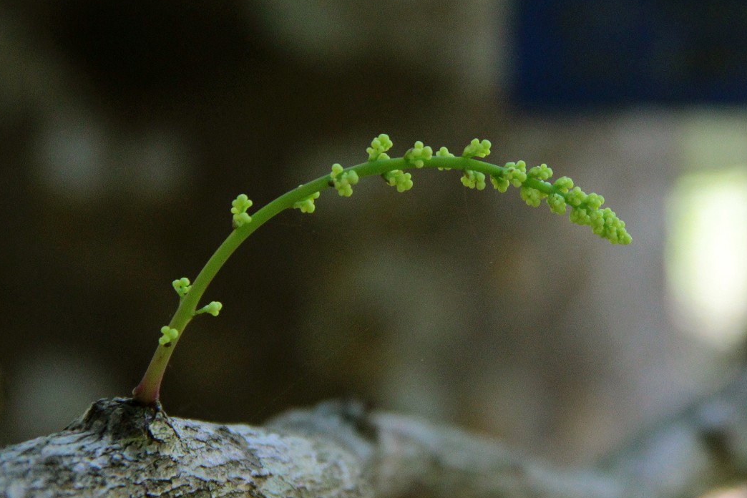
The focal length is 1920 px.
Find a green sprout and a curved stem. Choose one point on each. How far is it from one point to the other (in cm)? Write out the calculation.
Green sprout: pixel (397, 181), depth ≈ 25.8 cm
Curved stem: pixel (256, 222), depth ≈ 25.2 cm
Offset across the image ≈ 1.9 cm
Depth offset = 25.8 - 25.2 = 0.6 cm
Straight-line distance = sqrt(offset across the image^2 + depth offset^2) = sqrt(1.9^2 + 0.6^2) = 2.0 cm
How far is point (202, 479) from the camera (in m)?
0.27
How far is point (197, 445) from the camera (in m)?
0.27
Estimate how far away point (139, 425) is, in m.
0.26
